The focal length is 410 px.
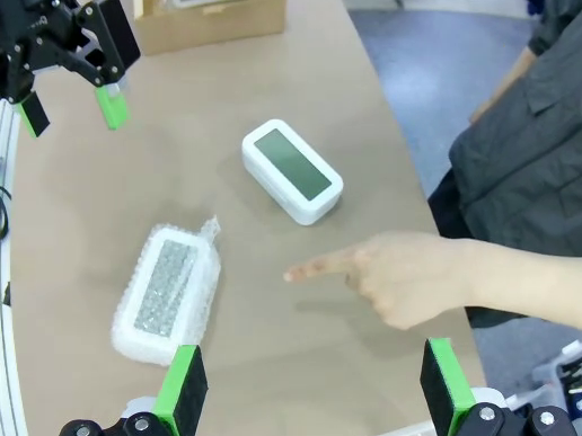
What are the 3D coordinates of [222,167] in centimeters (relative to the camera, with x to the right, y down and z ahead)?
(-9.3, -7.0, 55.7)

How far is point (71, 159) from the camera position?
54.8cm

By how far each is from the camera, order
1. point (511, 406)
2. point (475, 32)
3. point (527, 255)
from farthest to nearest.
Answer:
point (475, 32), point (511, 406), point (527, 255)

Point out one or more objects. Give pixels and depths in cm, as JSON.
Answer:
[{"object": "cardboard box", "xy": [217, 24], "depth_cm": 60.7}, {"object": "bubble-wrapped clock", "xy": [166, 295], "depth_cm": 42.3}, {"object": "unwrapped clock", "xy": [291, 172], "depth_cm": 50.9}]

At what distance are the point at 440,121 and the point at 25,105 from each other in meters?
1.772

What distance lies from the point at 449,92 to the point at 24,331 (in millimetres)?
1945

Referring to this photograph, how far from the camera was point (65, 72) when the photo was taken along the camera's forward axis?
0.612 meters

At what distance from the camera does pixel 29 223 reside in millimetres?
506

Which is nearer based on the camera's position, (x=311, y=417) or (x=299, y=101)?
(x=311, y=417)

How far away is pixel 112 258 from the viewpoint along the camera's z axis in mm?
497

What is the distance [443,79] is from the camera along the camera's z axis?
1.878 meters

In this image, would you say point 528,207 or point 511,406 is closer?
point 528,207

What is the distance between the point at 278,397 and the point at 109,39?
0.401m

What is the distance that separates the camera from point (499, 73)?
6.405 feet

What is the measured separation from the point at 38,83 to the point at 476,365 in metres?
0.815

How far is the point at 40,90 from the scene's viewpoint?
23.43 inches

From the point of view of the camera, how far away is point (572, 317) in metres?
0.316

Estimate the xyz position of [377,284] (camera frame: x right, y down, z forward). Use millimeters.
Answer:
(71, 54, 331)
